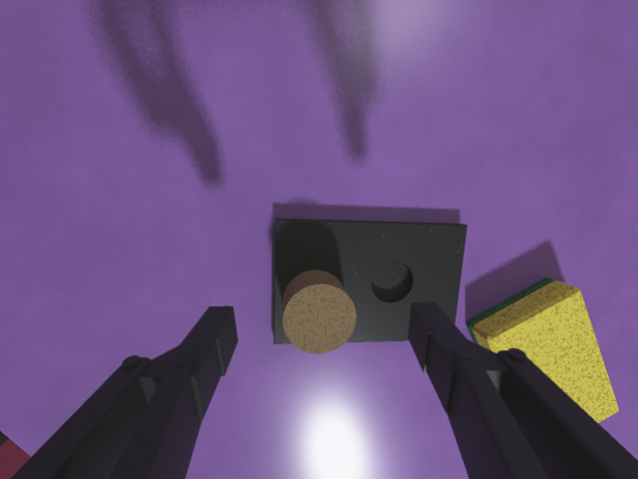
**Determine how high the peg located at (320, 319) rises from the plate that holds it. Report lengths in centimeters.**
3 centimetres

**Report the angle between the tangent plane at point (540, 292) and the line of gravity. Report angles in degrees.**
3 degrees

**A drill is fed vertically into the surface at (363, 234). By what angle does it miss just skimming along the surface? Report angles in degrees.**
90 degrees

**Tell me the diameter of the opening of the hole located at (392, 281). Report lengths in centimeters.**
3 centimetres

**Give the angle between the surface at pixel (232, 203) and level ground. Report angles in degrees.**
0 degrees

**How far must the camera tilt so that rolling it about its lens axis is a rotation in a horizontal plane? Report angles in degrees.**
12 degrees

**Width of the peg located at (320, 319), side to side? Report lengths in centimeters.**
4 centimetres

